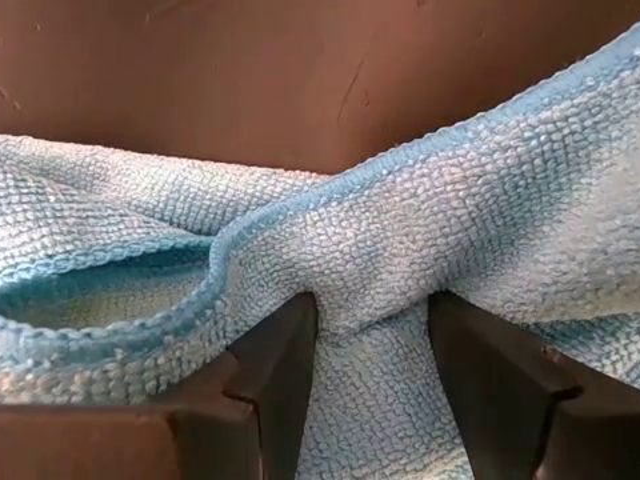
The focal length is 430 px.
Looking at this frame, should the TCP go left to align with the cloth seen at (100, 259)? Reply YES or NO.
YES
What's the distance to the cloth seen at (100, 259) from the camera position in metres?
0.095 m
